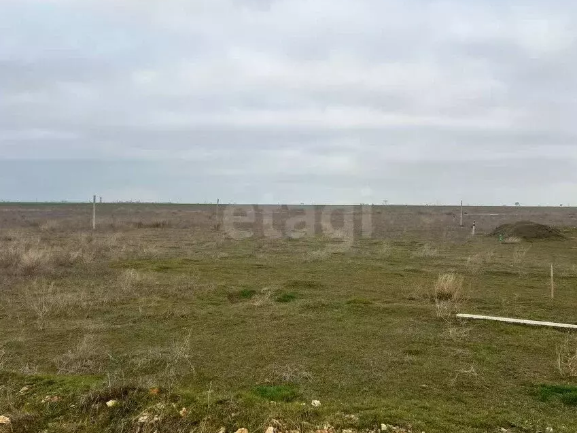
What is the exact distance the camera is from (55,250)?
16539 mm

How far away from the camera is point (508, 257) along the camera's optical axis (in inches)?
643

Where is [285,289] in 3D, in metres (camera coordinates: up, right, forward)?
(-1.69, -0.08, 10.48)

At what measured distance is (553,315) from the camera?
318 inches

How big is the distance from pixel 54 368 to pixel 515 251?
1633cm

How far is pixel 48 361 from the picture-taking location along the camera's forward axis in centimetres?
593

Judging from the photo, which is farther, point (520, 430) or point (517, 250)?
point (517, 250)

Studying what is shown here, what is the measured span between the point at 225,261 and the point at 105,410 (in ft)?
35.2

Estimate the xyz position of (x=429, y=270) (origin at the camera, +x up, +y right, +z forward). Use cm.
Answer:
(-160, 414, 1317)

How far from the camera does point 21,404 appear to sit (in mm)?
4642

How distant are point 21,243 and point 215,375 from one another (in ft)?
53.3

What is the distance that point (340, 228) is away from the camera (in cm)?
3344

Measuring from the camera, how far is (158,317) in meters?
8.19

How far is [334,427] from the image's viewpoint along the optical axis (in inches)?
157

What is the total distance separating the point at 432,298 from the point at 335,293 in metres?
2.09

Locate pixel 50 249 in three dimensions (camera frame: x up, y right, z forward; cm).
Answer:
(-121, -858, 1650)

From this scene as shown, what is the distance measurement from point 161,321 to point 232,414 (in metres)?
4.07

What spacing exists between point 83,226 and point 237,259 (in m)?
19.3

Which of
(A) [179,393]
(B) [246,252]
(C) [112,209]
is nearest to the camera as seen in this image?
(A) [179,393]

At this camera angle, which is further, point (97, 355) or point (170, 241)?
point (170, 241)

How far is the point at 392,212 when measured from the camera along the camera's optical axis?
224 ft

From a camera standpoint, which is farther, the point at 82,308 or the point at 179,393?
the point at 82,308

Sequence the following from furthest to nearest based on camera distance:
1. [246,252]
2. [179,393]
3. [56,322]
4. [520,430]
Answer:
[246,252] > [56,322] > [179,393] > [520,430]
